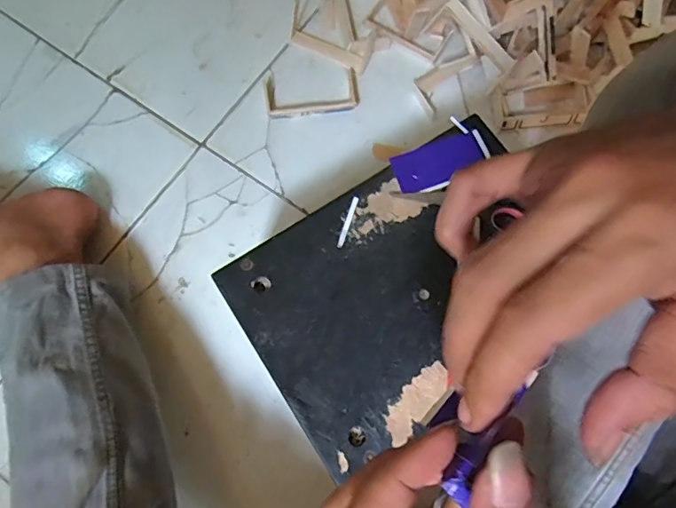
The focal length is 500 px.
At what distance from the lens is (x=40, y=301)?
0.453 metres

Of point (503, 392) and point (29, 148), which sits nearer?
point (503, 392)

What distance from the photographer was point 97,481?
37.0 cm

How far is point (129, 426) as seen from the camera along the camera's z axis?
413 millimetres

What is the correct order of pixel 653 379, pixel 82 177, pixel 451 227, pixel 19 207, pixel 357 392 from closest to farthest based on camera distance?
pixel 653 379, pixel 451 227, pixel 357 392, pixel 19 207, pixel 82 177

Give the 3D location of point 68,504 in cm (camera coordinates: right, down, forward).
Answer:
(-19.3, 18.0, 35.5)

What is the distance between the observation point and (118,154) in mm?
588

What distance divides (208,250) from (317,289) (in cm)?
19.5

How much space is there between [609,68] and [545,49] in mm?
85

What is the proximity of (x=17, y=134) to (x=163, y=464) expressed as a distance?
44.3cm

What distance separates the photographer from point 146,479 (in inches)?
15.53

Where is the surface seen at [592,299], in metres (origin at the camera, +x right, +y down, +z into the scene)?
(0.076, 0.014, 0.147)

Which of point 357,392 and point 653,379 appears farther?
point 357,392

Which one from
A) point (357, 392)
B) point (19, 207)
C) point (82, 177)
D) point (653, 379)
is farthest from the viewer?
point (82, 177)

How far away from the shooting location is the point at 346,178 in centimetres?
57.6

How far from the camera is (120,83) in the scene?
0.614 m

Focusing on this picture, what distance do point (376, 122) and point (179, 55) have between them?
26.1 centimetres

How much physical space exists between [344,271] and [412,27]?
35.0 cm

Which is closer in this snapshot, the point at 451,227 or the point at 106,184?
the point at 451,227

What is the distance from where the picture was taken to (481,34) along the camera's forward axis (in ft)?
1.825

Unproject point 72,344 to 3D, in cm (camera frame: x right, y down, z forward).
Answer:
(-23.2, 7.8, 43.2)

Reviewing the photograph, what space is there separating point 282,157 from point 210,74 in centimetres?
14.6

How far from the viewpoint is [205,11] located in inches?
25.08
